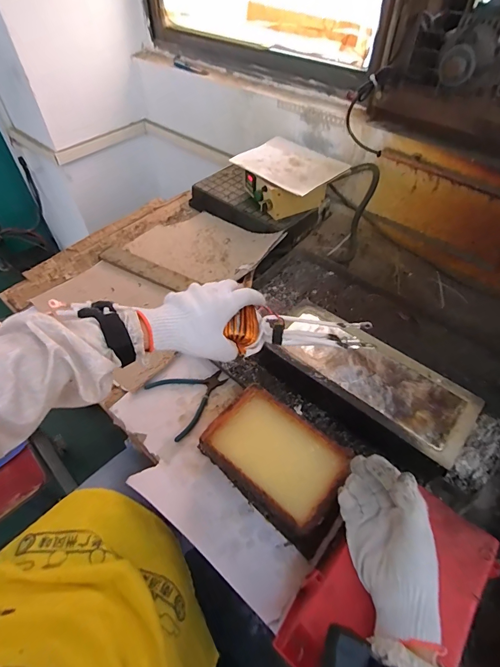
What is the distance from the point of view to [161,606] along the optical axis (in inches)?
19.26

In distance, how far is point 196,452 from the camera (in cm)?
59.1

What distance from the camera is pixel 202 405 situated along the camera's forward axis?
64.6 centimetres

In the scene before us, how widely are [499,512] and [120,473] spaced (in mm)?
615

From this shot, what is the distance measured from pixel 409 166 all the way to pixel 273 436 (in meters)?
0.714

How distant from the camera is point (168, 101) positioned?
1.366m

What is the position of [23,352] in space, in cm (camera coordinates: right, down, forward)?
(-20.6, 1.7, 32.3)

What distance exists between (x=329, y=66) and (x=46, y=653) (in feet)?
4.151

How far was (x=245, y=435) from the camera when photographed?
55.9cm

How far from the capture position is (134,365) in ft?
2.340

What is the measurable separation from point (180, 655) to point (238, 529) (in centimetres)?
16.5

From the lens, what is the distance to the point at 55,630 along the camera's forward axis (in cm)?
39.9

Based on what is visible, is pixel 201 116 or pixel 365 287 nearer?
pixel 365 287

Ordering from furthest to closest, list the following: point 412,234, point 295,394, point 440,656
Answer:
1. point 412,234
2. point 295,394
3. point 440,656

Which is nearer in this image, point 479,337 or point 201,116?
point 479,337

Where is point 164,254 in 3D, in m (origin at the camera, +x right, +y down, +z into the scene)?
(-0.232, -0.216, 0.962)

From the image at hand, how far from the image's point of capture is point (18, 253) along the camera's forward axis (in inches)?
83.91

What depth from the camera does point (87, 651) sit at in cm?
39.1

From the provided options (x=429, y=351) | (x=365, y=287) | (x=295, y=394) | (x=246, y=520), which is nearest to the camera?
(x=246, y=520)

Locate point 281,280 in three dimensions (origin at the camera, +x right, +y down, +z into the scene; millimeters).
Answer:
(76, -129, 856)

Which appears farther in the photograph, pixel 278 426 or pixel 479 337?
pixel 479 337

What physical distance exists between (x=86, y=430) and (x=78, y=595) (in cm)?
108.4

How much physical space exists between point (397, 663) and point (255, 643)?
3.429 ft
